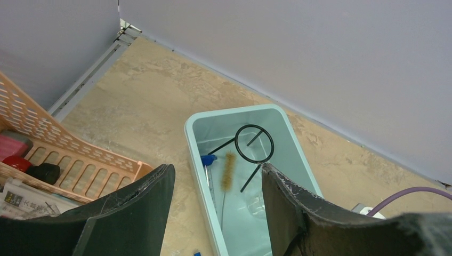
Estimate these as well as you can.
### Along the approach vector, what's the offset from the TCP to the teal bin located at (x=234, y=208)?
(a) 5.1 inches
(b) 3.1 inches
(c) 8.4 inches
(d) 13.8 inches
a

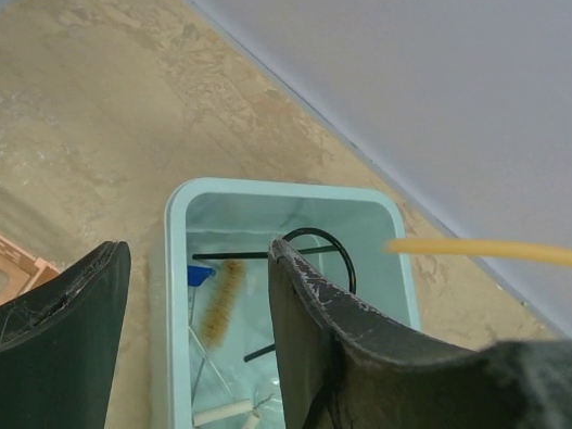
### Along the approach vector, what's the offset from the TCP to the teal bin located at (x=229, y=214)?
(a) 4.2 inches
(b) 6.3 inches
b

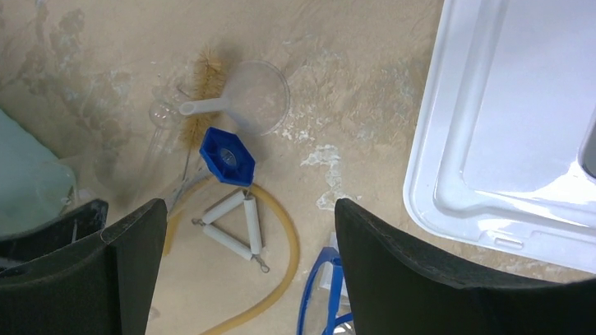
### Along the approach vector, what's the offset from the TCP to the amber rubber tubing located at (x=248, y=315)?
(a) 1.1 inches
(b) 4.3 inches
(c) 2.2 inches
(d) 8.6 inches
a

